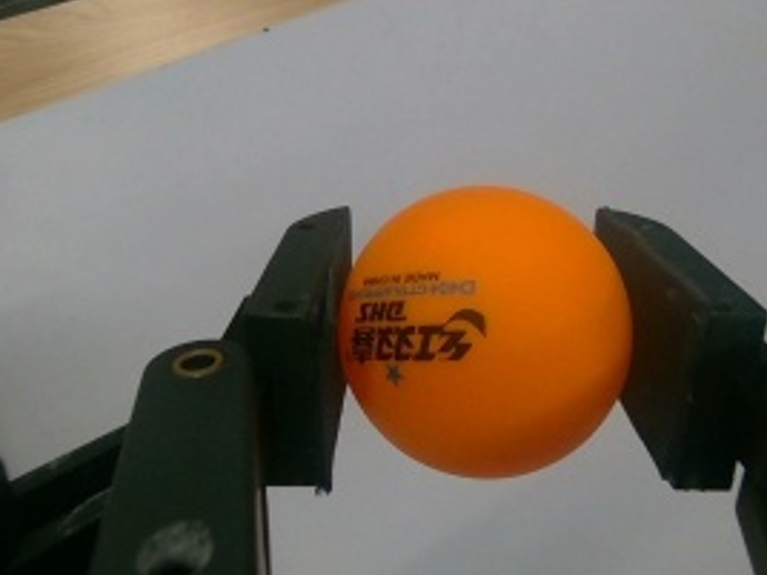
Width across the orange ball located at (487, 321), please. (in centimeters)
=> 4.1
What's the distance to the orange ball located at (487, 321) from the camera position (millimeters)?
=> 79
